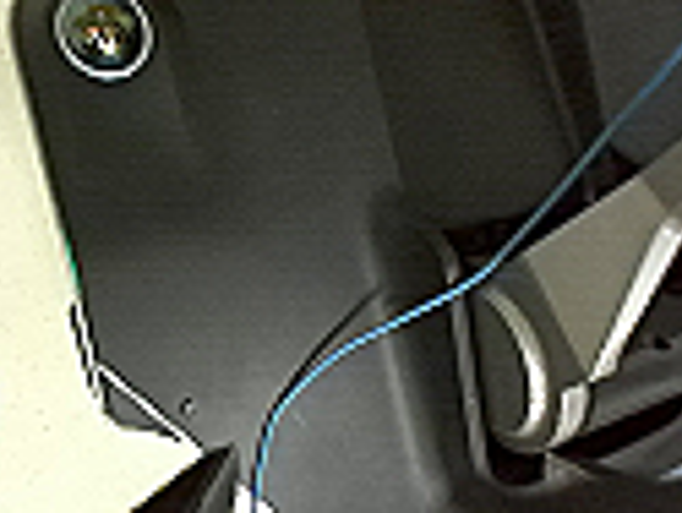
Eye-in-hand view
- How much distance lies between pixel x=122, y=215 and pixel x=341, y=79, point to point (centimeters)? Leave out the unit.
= 17.2
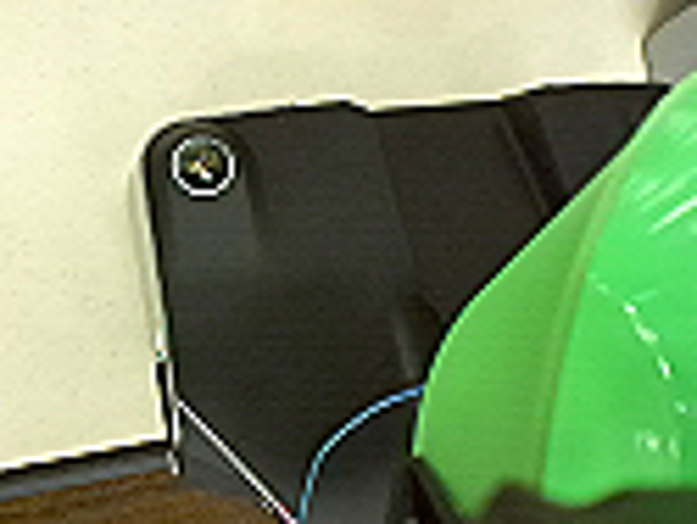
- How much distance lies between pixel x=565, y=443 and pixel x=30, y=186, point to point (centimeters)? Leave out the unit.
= 73.1
